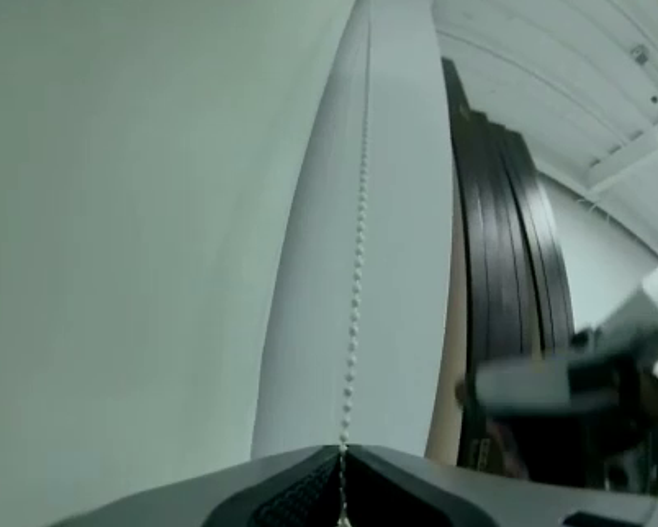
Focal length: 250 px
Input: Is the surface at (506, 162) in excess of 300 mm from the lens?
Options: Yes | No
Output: Yes
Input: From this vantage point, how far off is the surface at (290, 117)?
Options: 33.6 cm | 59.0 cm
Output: 33.6 cm
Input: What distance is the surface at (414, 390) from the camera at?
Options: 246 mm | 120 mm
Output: 246 mm
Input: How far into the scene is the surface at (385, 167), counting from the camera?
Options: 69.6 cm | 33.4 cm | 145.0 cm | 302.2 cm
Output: 33.4 cm
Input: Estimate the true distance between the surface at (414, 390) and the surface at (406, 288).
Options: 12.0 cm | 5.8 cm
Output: 12.0 cm
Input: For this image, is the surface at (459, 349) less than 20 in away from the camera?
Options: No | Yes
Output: Yes
